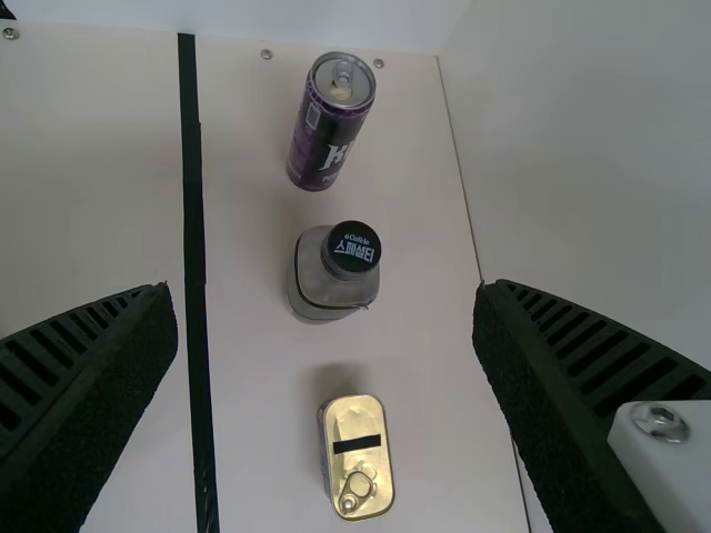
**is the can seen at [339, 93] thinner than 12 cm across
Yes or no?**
yes

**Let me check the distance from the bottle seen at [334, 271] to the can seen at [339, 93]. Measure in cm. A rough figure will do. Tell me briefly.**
The distance from the bottle seen at [334, 271] to the can seen at [339, 93] is 15 cm.

